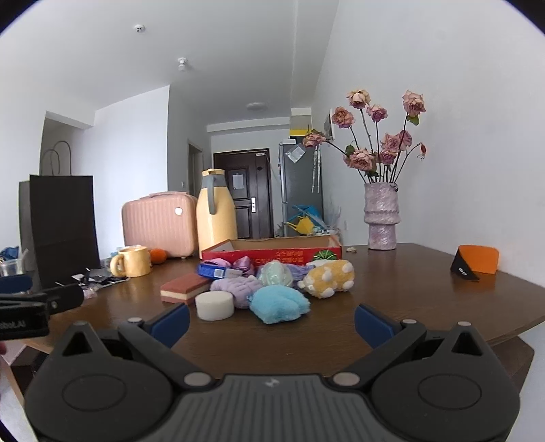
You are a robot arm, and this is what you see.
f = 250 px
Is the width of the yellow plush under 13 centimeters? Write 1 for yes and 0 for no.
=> 1
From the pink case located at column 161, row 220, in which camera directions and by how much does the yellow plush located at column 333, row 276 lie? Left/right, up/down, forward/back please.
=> 50.2 centimeters to the right, 14.6 centimeters down and 41.3 centimeters back
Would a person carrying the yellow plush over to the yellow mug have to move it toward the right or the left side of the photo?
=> Left
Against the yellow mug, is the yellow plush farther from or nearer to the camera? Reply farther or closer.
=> Closer
